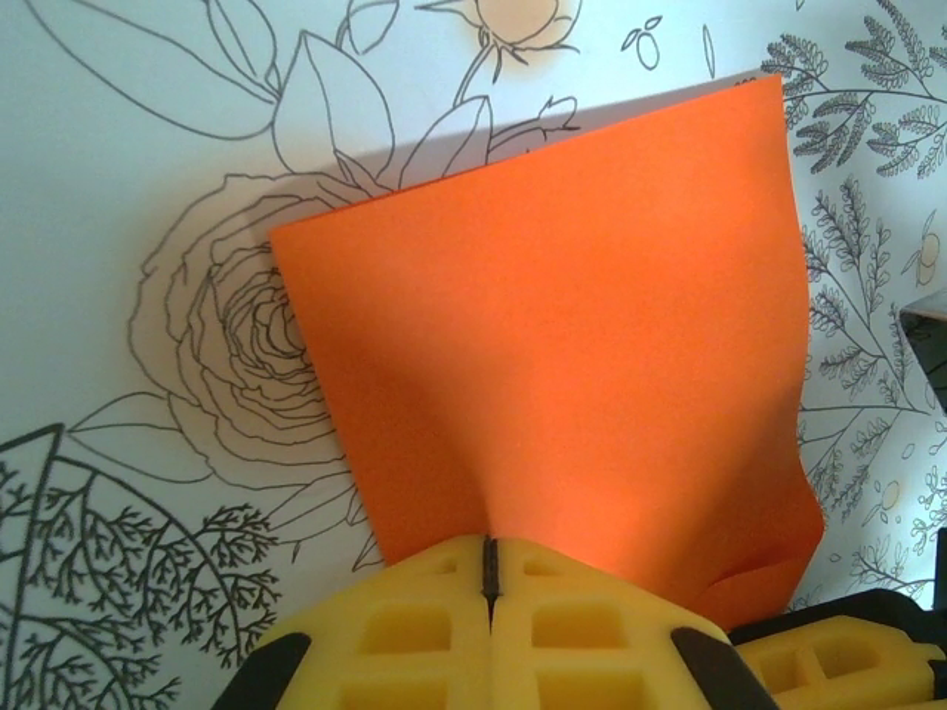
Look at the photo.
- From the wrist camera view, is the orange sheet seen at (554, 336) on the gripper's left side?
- No
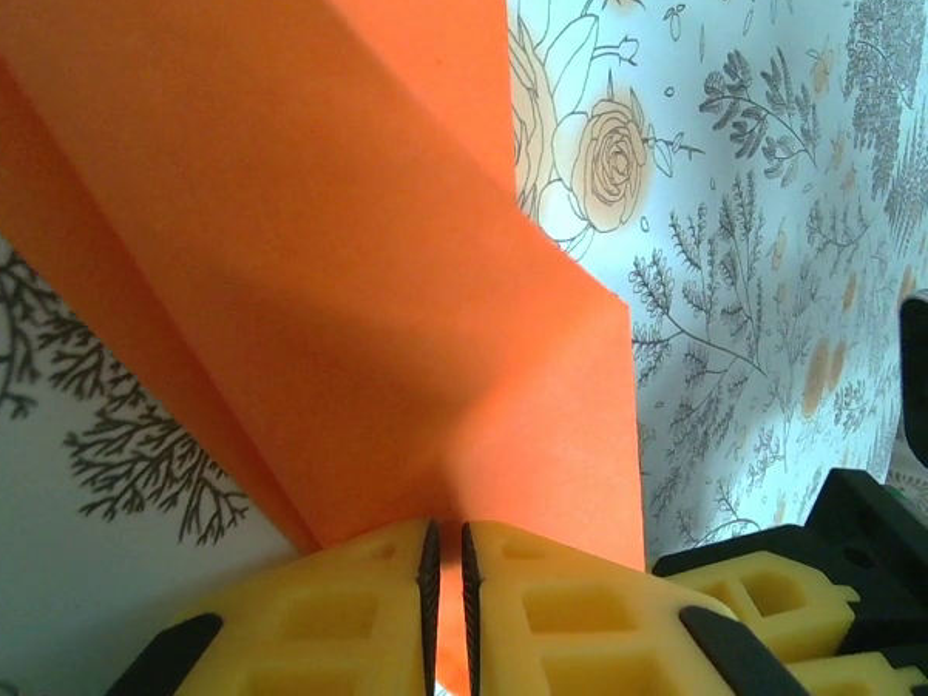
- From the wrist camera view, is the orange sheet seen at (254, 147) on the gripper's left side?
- Yes
